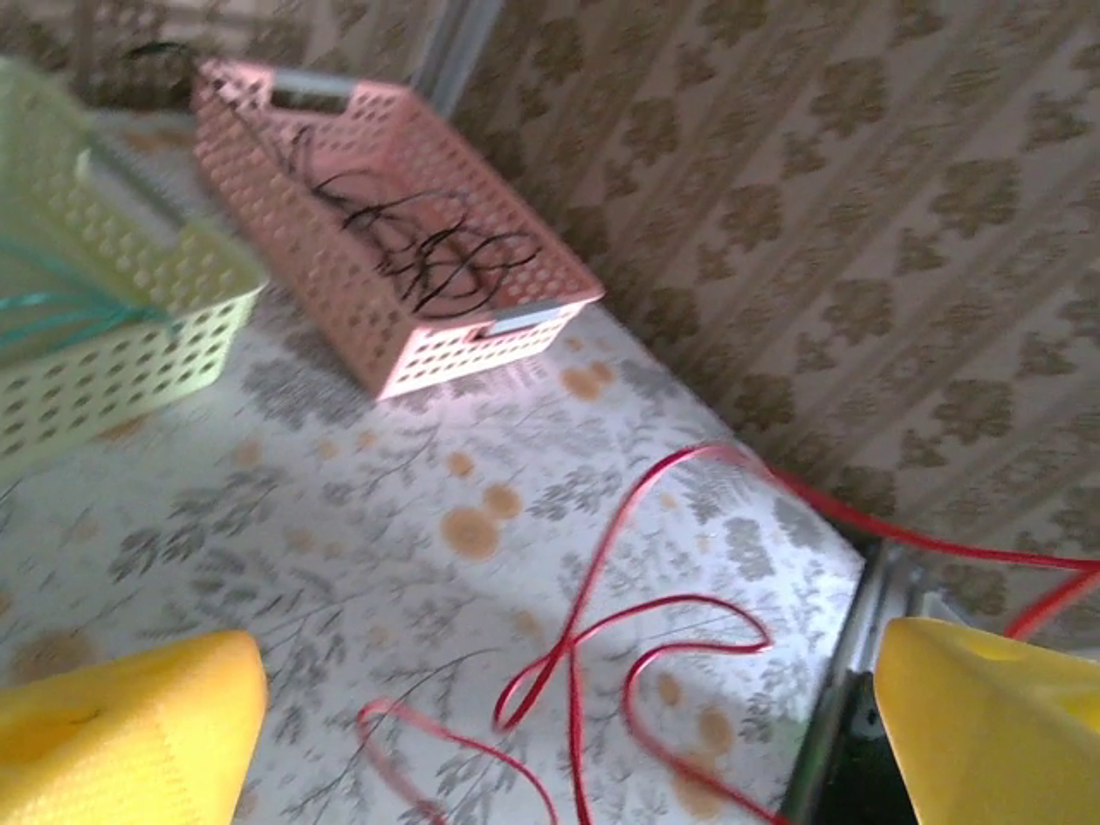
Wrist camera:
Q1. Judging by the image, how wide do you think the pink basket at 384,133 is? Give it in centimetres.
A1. 31.0 cm

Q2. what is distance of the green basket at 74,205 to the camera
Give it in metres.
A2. 0.400 m

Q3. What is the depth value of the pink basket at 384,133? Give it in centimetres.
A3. 64.3 cm

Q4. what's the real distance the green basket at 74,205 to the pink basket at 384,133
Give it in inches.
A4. 12.2 in

